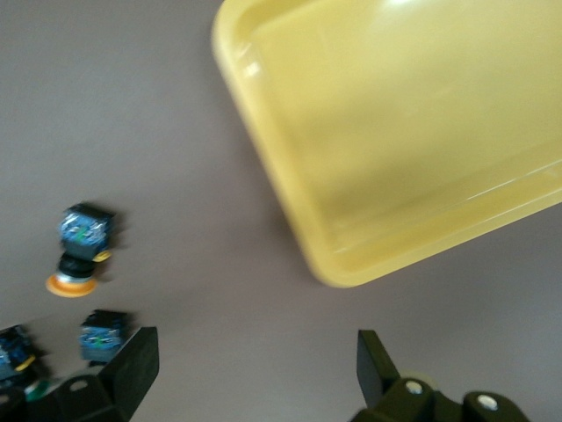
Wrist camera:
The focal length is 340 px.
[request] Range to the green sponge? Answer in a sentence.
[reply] This photo doesn't show any green sponge.
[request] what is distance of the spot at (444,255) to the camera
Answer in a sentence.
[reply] Its depth is about 35.2cm.
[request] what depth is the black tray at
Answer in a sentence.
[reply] I don't see the black tray anywhere in the frame.
